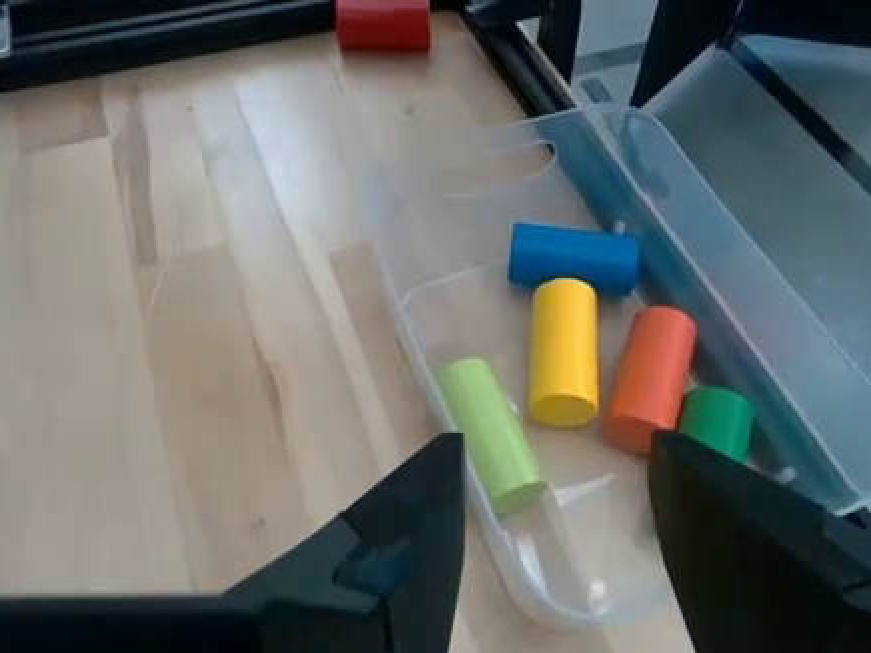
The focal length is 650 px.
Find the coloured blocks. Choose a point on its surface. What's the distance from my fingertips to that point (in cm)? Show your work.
Where the fingertips would meet: at (556, 472), depth ≈ 10.9 cm
Coloured blocks: at (563, 351), depth ≈ 28.3 cm
Forward = object depth - fingertip depth = 28.3 - 10.9 = 17.4 cm
Right of the fingertips ≈ 2.0 cm
Down from the fingertips ≈ -2.3 cm
Straight-line distance = √(forward² + right² + down²) = √(17.4² + 2.0² + (-2.3)²) = 17.7 cm
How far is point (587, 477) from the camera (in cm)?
28.4
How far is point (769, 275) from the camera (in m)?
0.25
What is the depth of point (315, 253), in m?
0.34
